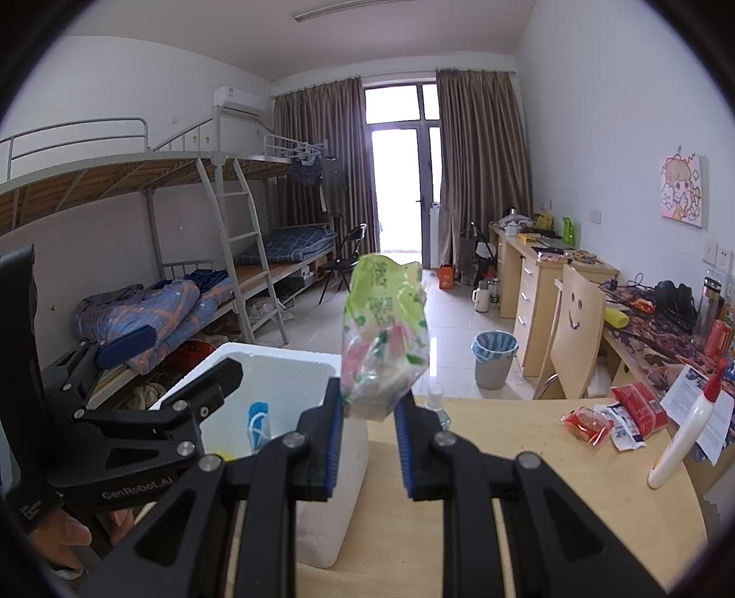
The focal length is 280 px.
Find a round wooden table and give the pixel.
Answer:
(590,500)

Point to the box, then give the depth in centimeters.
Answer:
(257, 350), 29.6 centimeters

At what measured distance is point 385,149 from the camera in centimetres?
316.7

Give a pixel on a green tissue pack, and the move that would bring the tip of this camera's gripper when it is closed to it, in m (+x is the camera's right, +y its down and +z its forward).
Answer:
(384, 330), offset (0.005, -0.030, -0.020)

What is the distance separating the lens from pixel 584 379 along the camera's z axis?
0.65 meters

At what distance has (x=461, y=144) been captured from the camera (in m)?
2.72

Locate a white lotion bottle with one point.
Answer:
(685,437)

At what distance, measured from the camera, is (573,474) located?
248 mm

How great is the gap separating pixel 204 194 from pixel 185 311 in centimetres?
185.5

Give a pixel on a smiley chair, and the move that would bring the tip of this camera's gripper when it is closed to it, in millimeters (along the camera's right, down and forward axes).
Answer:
(573, 330), offset (682, 21, 623)

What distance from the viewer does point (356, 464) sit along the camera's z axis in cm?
25.6

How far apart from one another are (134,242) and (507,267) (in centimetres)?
314.2

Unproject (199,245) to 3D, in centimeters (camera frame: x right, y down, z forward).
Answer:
(-174.3, -70.3, 247.3)

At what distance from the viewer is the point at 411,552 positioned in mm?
207

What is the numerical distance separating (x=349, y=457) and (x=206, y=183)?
68.08 inches

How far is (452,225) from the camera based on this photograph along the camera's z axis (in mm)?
3098

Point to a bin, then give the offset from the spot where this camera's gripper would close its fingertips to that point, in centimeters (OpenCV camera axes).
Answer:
(494, 359), offset (66.5, 20.6, 124.5)

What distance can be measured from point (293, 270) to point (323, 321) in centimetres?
61.9

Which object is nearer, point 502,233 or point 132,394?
point 132,394

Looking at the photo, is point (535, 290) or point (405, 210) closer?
point (535, 290)

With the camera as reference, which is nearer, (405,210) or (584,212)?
(584,212)

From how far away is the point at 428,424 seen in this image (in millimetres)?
88

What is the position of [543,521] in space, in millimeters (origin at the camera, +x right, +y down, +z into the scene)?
(41, 49, 42)
